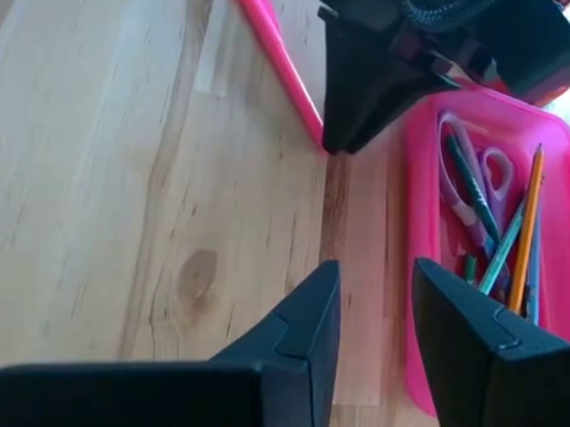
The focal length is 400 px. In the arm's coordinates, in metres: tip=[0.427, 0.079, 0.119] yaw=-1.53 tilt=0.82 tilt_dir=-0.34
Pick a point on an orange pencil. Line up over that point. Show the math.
Orange pencil: at (538, 166)
Spot straight below the gripper: (276, 318)
Error right in the picture ≈ 0.193 m
Error up in the picture ≈ 0.120 m
Picture right, in the arm's axes = (cos(yaw), sin(yaw)) = (cos(-1.53), sin(-1.53)) = (0.041, -0.999)
Picture up, in the arm's axes = (-sin(yaw), cos(yaw)) = (0.999, 0.041)
Move = error right × picture right + error up × picture up = 0.193 × (0.041, -0.999) + 0.120 × (0.999, 0.041) = (0.128, -0.188) m
Goal = tip + move = (0.427, 0.079) + (0.128, -0.188) = (0.555, -0.109) m
Distance to move = √(0.128² + (-0.188)²) = 0.227 m
Already lined up (within 0.02 m)? 0.227 ≥ 0.02, so no
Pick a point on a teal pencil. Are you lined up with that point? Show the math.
Teal pencil: at (507, 241)
Spot straight below the gripper: (276, 318)
Error right in the picture ≈ 0.156 m
Error up in the picture ≈ 0.058 m
Picture right, in the arm's axes = (cos(yaw), sin(yaw)) = (cos(-1.53), sin(-1.53)) = (0.041, -0.999)
Picture up, in the arm's axes = (-sin(yaw), cos(yaw)) = (0.999, 0.041)
Move = error right × picture right + error up × picture up = 0.156 × (0.041, -0.999) + 0.058 × (0.999, 0.041) = (0.064, -0.153) m
Goal = tip + move = (0.427, 0.079) + (0.064, -0.153) = (0.491, -0.074) m
Distance to move = √(0.064² + (-0.153)²) = 0.166 m
Lined up (within 0.02 m)? 0.166 ≥ 0.02, so no
